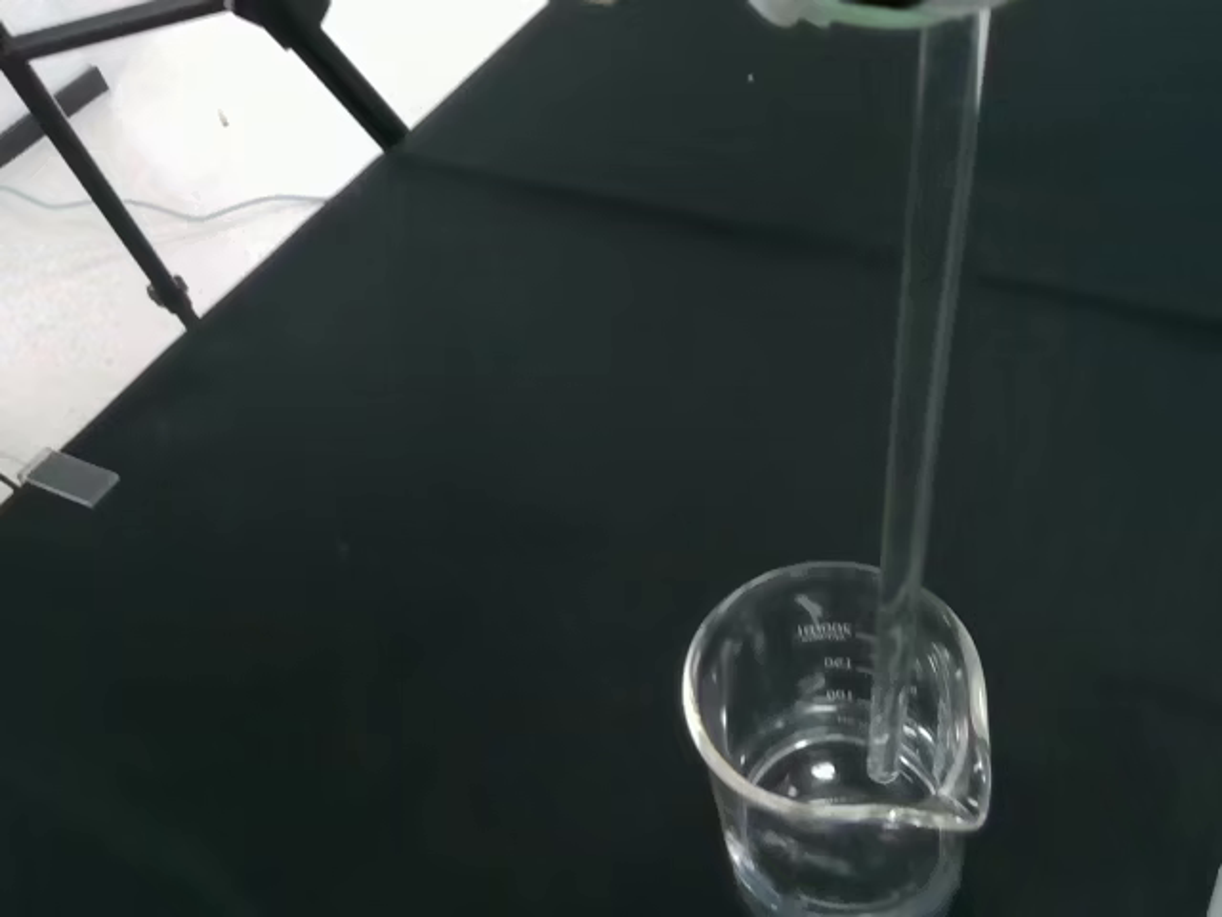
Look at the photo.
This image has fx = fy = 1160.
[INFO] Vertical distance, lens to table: 0.33 meters
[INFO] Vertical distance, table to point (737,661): 0.08 meters
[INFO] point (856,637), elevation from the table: 0.07 meters
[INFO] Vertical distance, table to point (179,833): 0.00 meters
